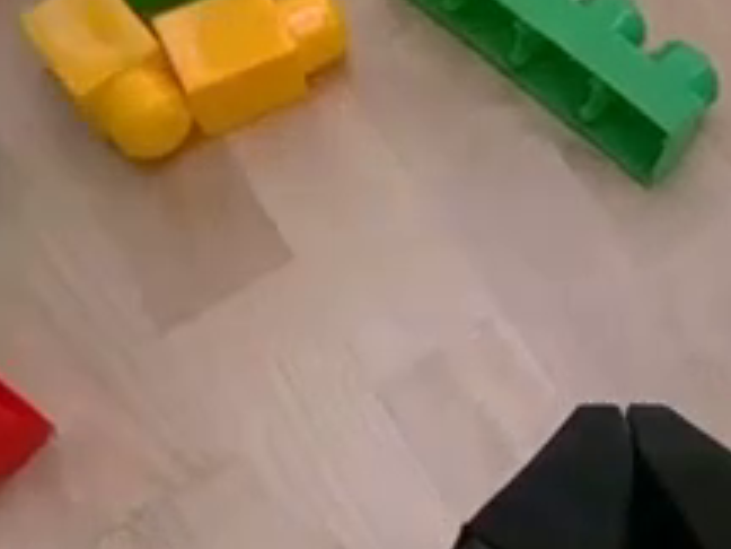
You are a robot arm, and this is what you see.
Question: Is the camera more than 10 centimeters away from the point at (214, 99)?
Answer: Yes

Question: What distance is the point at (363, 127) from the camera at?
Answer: 37.6 centimeters or so.

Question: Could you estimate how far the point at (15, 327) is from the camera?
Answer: Depth: 36.0 centimeters.

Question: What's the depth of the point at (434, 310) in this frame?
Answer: 35.1 centimeters.

